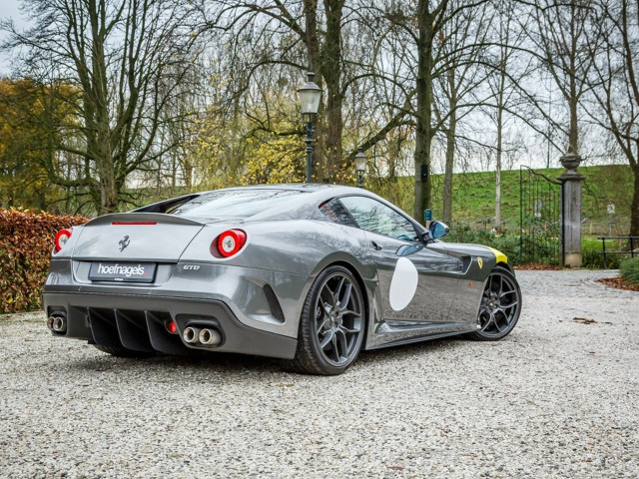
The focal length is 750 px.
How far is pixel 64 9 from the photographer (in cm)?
2205

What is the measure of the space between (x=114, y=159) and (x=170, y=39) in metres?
7.23

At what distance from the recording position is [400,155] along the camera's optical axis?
17484 millimetres

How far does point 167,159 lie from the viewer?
24.3m

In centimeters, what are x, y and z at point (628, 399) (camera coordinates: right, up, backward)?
(184, -96, -450)

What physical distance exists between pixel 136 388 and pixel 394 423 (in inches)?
66.1

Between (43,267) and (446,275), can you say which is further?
(43,267)

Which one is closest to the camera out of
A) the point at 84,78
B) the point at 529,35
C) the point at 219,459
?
the point at 219,459

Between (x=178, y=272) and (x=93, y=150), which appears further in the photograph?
(x=93, y=150)

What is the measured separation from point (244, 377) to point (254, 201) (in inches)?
48.2

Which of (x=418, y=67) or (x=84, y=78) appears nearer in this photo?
(x=418, y=67)

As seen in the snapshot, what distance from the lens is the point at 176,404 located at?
4.14 m

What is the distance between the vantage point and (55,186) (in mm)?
25703

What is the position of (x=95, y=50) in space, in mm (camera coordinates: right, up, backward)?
(-6474, 5465, -21766)

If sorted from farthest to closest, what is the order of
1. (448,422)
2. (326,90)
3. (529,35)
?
(326,90) > (529,35) > (448,422)

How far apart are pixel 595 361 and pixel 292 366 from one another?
8.24 ft

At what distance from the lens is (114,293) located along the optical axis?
4.67 metres

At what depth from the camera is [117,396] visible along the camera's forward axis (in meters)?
4.35

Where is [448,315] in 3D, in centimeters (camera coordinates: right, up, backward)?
(110, -65, -641)

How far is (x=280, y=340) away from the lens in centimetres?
464

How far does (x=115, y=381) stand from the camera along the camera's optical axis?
189 inches

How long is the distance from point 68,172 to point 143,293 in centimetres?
2239

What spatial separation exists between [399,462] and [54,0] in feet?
72.1
